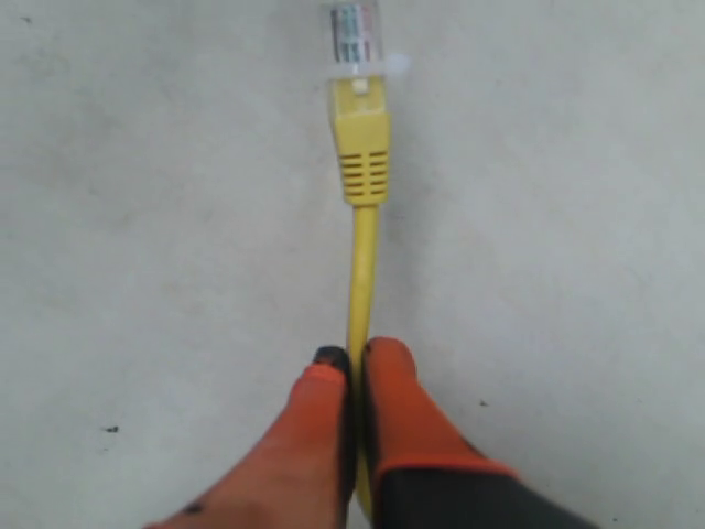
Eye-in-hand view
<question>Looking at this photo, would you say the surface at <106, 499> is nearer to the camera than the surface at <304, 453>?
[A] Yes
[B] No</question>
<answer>B</answer>
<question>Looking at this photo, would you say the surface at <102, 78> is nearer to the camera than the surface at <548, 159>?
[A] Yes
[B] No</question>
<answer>A</answer>
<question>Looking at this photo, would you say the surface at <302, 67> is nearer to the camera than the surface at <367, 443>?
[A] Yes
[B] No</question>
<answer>B</answer>
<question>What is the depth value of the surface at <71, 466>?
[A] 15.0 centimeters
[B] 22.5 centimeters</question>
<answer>A</answer>
